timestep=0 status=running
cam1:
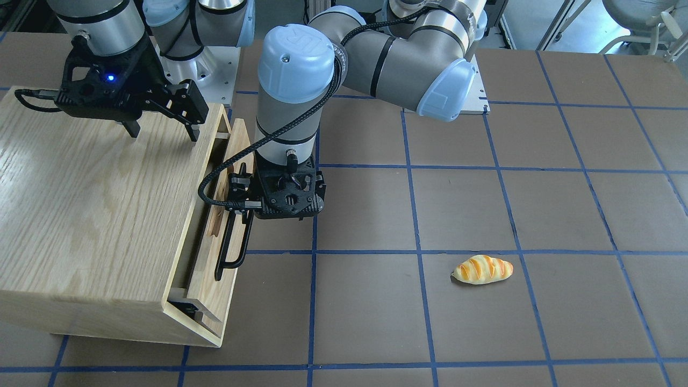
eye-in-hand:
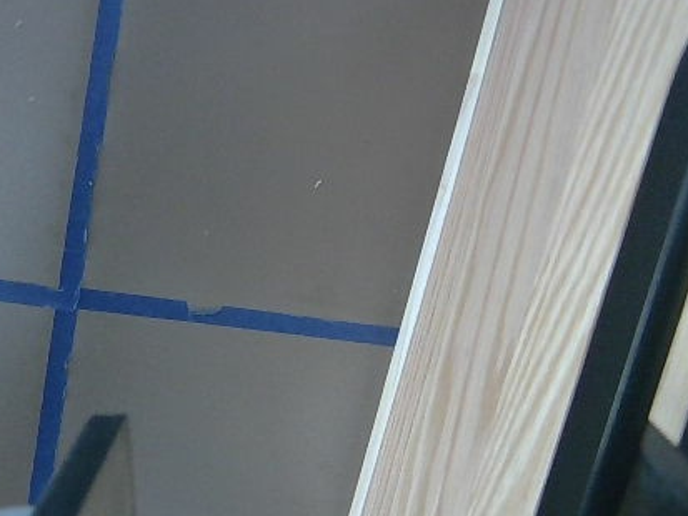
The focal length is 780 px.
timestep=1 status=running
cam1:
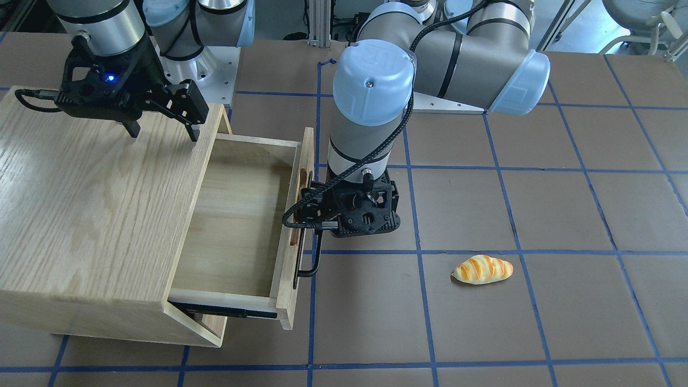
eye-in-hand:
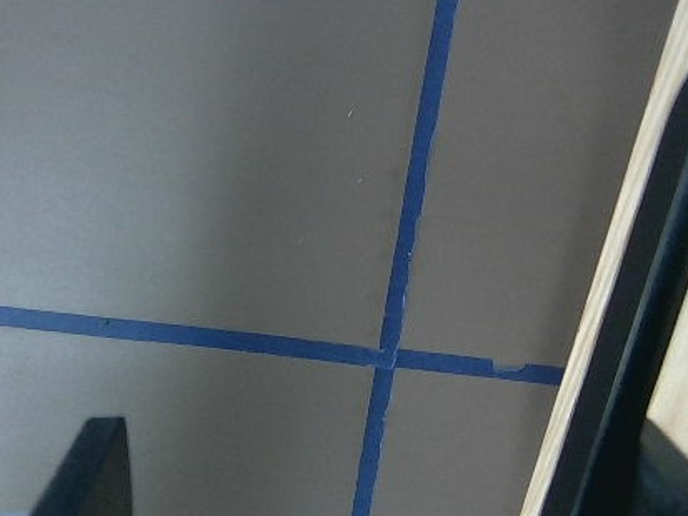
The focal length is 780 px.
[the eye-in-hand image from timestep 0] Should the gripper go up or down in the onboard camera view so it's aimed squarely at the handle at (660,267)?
That's a move up.
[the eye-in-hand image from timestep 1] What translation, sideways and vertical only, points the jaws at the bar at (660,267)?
4.5 centimeters right and 4.2 centimeters up to line up with the bar at (660,267).
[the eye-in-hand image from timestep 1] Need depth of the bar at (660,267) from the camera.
12.4 centimeters from the camera.
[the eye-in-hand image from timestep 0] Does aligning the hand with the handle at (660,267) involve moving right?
yes
